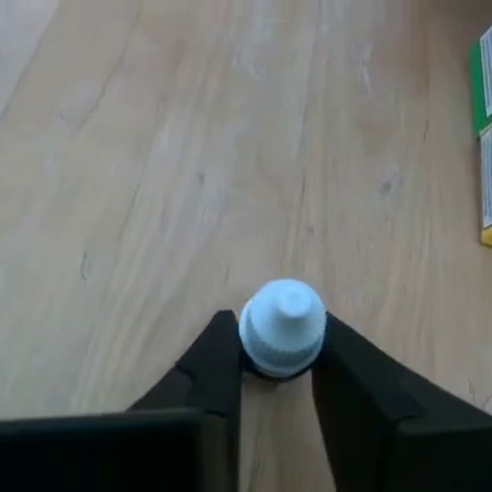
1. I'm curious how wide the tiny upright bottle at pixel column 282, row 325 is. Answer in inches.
0.7 inches
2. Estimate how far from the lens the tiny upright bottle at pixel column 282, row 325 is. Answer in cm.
8.1 centimetres
